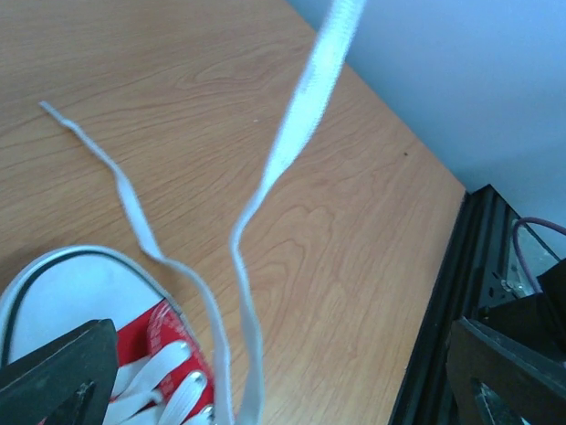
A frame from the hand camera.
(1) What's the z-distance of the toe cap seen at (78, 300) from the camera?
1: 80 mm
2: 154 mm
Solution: 2: 154 mm
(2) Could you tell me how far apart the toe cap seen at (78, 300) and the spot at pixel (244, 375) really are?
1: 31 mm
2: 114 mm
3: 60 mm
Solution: 2: 114 mm
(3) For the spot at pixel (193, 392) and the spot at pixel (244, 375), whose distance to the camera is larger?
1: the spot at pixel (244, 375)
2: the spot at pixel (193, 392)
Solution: 1: the spot at pixel (244, 375)
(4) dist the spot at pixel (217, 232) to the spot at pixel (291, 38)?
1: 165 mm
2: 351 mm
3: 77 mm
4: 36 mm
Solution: 2: 351 mm
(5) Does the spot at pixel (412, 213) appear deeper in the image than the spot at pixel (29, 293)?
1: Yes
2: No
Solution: 1: Yes
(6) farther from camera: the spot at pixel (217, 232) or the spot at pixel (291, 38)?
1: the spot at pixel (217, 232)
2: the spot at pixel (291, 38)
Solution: 2: the spot at pixel (291, 38)
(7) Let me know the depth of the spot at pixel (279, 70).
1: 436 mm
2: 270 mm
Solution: 1: 436 mm
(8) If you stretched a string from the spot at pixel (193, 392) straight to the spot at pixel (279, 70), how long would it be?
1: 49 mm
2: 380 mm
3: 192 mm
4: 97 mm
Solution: 2: 380 mm
